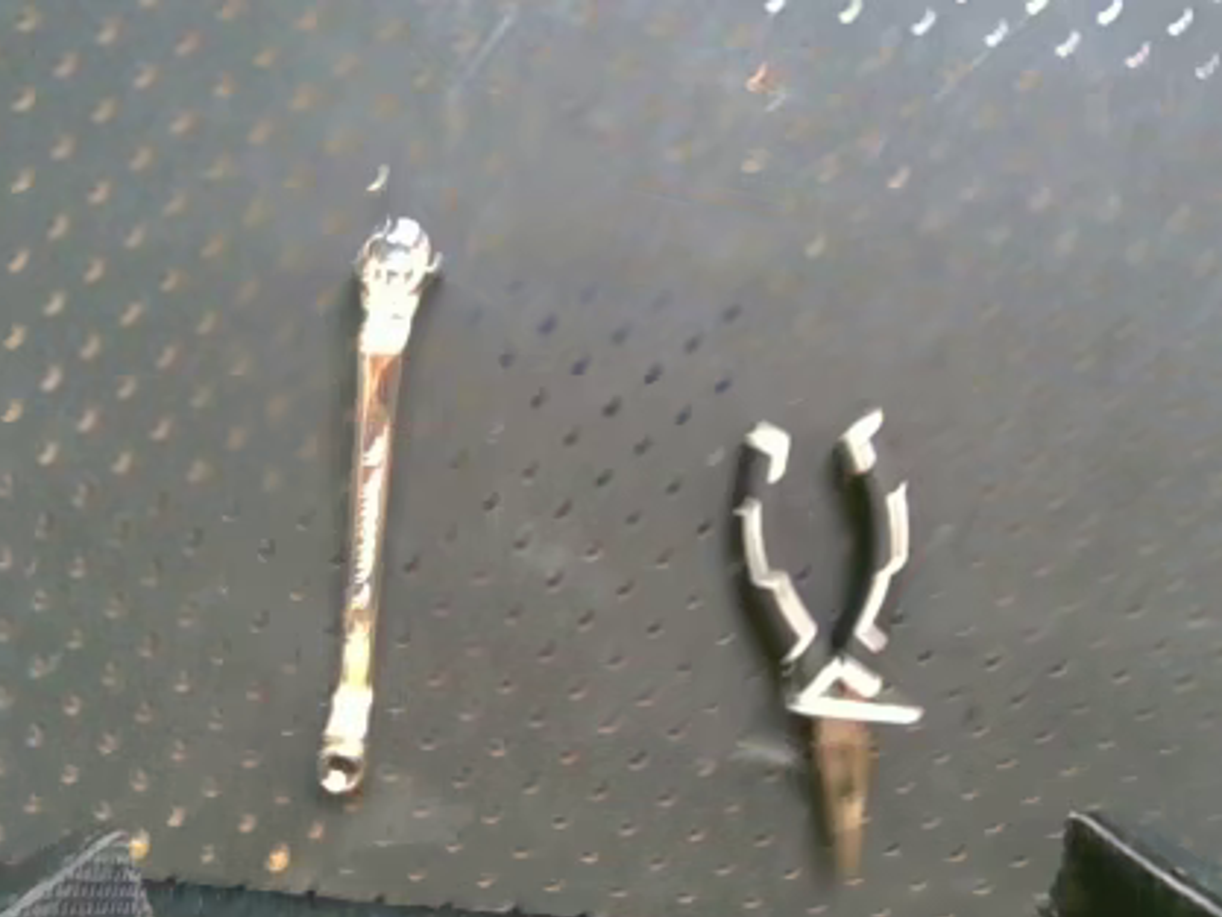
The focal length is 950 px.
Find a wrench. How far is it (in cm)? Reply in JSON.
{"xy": [400, 262], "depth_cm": 28.5}
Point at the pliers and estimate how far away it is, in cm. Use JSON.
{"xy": [842, 701], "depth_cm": 31.5}
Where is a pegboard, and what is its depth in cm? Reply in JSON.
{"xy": [1076, 229], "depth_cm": 29.5}
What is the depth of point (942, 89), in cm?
28.6
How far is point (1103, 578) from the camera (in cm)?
31.6
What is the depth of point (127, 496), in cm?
29.8
